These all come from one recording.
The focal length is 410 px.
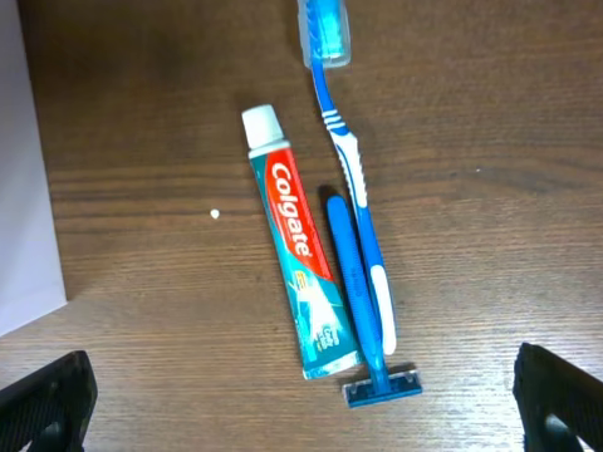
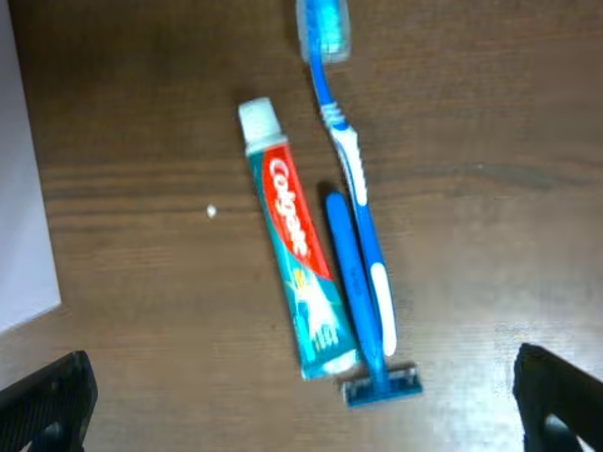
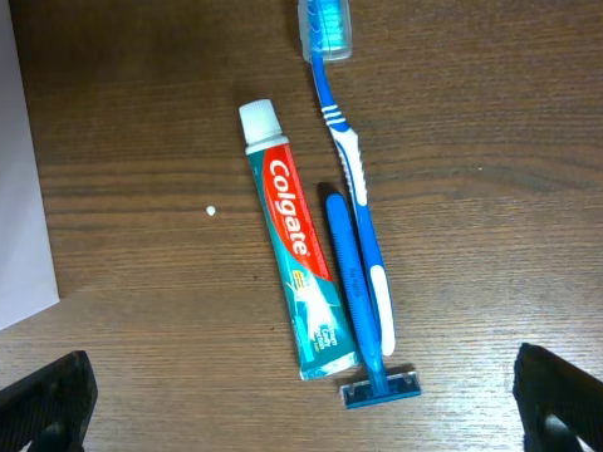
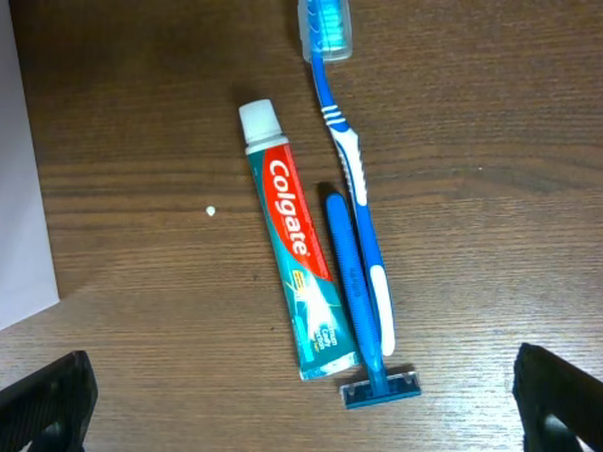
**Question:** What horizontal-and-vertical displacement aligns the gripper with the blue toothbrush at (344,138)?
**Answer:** Right: 1.0 inches; up: 1.1 inches

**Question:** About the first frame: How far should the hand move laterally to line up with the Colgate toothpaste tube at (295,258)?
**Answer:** Right: 0.1 inches

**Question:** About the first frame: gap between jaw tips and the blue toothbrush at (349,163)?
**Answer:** Approx. 5.2 inches

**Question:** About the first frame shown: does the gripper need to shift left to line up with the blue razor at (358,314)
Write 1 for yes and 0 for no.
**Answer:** 0

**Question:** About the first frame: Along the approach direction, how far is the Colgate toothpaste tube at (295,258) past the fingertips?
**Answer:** Approx. 4.3 inches

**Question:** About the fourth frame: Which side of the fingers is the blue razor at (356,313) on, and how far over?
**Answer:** Right: 1.3 inches

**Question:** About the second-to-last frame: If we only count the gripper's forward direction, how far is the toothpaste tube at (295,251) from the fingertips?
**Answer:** Approx. 4.1 inches

